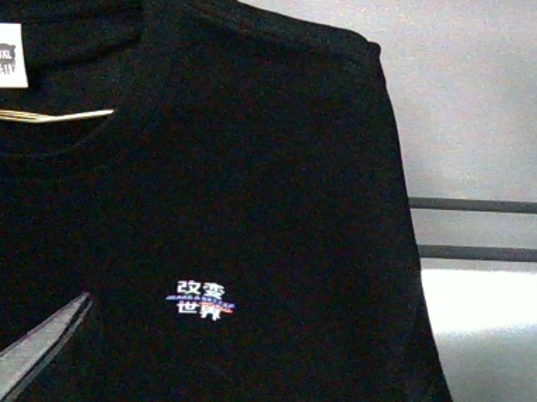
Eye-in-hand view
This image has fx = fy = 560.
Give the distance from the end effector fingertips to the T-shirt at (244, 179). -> 217 mm
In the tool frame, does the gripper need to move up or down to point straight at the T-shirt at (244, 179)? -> Down
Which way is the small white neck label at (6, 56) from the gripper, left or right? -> Left
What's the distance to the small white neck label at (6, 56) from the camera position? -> 284 mm
